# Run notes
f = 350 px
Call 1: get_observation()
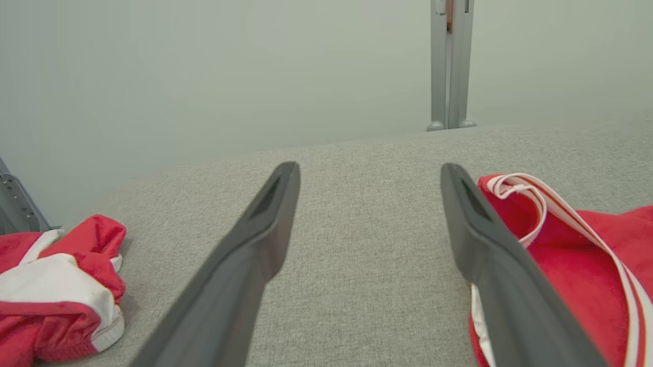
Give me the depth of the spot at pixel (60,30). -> The camera is 67.3 centimetres from the spot at pixel (60,30).
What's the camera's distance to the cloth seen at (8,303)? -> 23.4 centimetres or so.
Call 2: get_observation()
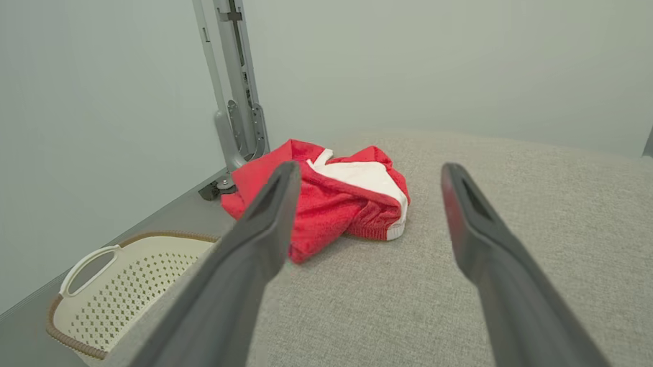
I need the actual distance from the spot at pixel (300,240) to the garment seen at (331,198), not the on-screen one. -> Around 4.6 centimetres.
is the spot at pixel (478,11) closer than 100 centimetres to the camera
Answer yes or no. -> Yes
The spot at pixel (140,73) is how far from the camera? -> Somewhere near 78.3 centimetres.
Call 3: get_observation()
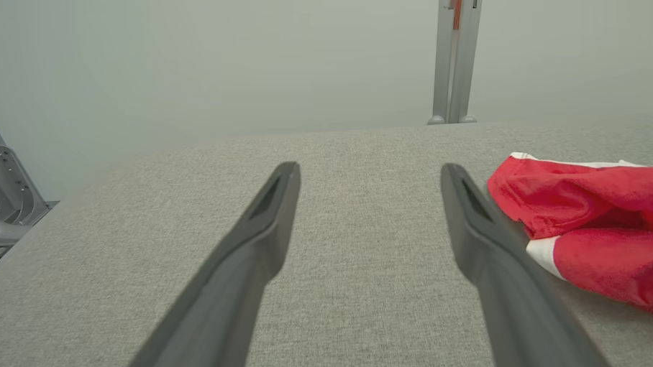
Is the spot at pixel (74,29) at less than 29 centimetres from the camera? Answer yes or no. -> No
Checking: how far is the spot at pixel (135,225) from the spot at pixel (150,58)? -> Looks like 50.2 centimetres.
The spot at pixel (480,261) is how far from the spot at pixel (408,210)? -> Approximately 23.0 centimetres.
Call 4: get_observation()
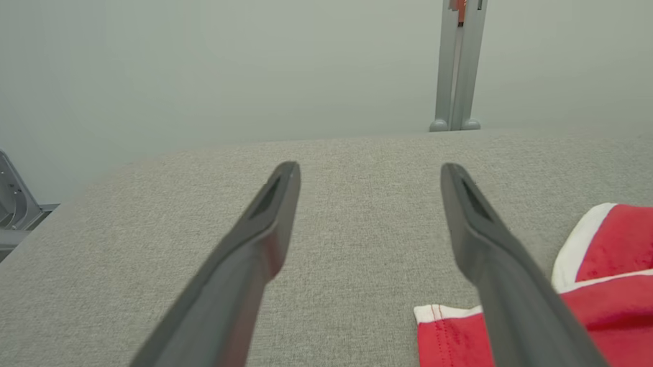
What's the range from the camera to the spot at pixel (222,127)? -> About 77.4 centimetres from the camera.
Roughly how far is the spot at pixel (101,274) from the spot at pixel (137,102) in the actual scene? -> Estimated: 54.7 centimetres.
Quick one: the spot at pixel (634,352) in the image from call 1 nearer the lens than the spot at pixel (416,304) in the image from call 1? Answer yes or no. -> Yes
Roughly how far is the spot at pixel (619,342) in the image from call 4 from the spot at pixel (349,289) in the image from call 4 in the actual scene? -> I'd say 15.8 centimetres.
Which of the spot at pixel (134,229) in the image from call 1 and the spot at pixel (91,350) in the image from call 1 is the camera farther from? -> That would be the spot at pixel (134,229) in the image from call 1.
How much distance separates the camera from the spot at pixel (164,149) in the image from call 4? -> Roughly 80.9 centimetres from the viewpoint.
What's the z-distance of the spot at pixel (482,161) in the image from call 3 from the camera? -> The spot at pixel (482,161) in the image from call 3 sits about 35.6 centimetres away.
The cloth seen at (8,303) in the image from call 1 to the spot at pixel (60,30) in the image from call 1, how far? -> I get 64.7 centimetres.
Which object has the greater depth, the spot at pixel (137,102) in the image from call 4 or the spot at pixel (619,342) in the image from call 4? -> The spot at pixel (137,102) in the image from call 4 is the farther one.
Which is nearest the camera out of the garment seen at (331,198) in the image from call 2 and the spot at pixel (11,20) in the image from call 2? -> The garment seen at (331,198) in the image from call 2 is nearer.
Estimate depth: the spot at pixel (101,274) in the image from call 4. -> 30.1 centimetres or so.
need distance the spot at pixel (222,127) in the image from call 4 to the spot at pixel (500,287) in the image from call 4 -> I'd say 76.3 centimetres.
